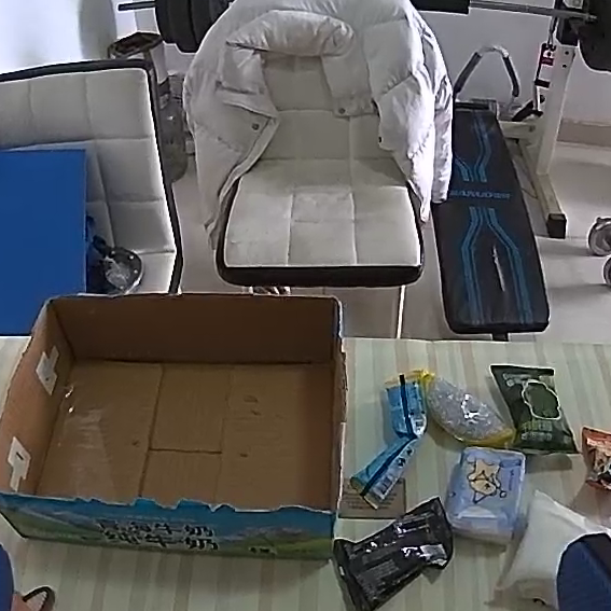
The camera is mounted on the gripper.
Q1. Does the black foil packet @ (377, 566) need to move down or up in the image so that it reaches the cardboard box @ (185, 420)?
A1. up

Q2. With fingers that open to 20 cm, is the cardboard box @ (185, 420) narrow enough for the gripper to close around it?
A2. no

Q3. Moving the black foil packet toward the cardboard box @ (185, 420): is that a move to the left or to the right in this view?
A3. left

